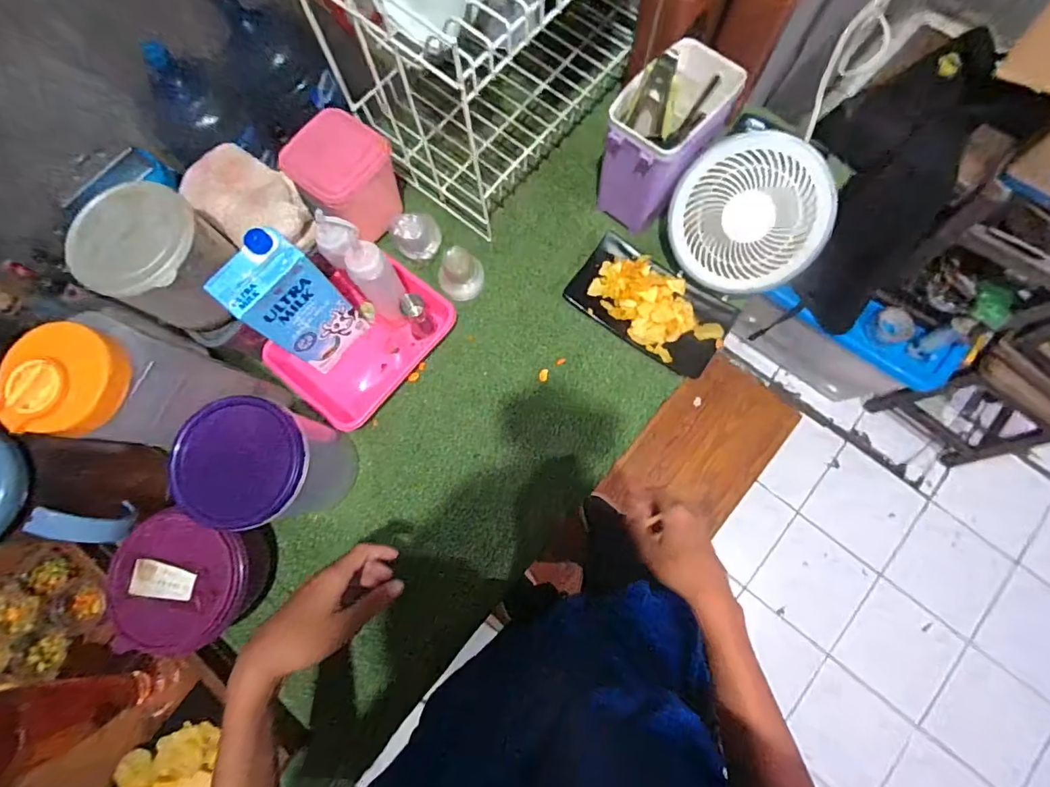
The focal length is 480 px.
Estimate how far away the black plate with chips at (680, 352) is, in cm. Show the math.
Endpoints: (581, 265), (717, 348)
True size ≈ 21.9 cm
Size in the image = sqrt((717 - 581)^2 + (348 - 265)^2) = 159 px
Distance = focal length * true size / size in the image = 480 * 21.9 / 159 = 66.1 cm
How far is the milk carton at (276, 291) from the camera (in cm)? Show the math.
Endpoints: (232, 256), (346, 349)
True size ≈ 17.9 cm
Size in the image = sqrt((346 - 232)^2 + (349 - 256)^2) = 147 px
Distance = focal length * true size / size in the image = 480 * 17.9 / 147 = 58.4 cm
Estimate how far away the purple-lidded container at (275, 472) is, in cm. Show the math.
Endpoints: (168, 465), (358, 465)
True size ≈ 21.9 cm
Size in the image = 358 - 168 = 190 px
Distance = focal length * true size / size in the image = 480 * 21.9 / 190 = 55.3 cm
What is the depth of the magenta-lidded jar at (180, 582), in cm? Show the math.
Endpoints: (105, 583), (272, 582)
True size ≈ 19.7 cm
Size in the image = sqrt((272 - 105)^2 + (583 - 582)^2) = 167 px
Distance = focal length * true size / size in the image = 480 * 19.7 / 167 = 56.6 cm
